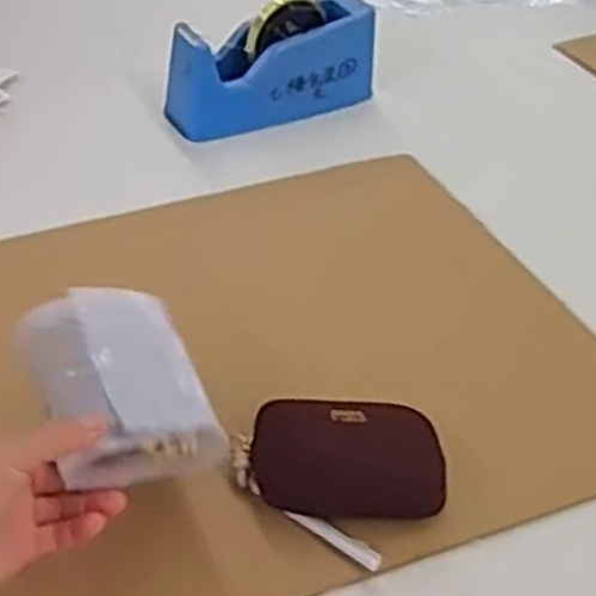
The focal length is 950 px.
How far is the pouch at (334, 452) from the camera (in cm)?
59.2
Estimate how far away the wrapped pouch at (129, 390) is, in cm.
55.8
